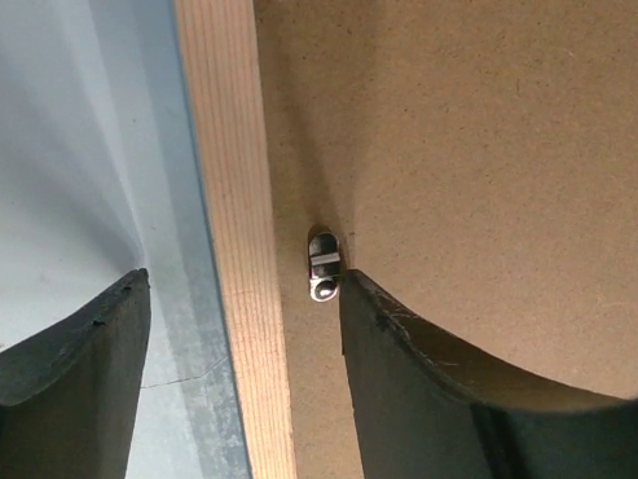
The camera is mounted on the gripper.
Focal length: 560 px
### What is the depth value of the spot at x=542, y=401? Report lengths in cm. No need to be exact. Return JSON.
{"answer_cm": 7}

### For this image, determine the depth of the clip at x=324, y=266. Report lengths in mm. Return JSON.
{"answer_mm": 152}

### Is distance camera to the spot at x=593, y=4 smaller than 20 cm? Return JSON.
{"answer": true}

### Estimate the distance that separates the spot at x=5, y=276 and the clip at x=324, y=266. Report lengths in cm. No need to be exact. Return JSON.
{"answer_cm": 8}

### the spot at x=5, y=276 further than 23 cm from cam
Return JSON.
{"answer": false}

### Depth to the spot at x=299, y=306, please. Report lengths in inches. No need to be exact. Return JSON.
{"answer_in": 6}

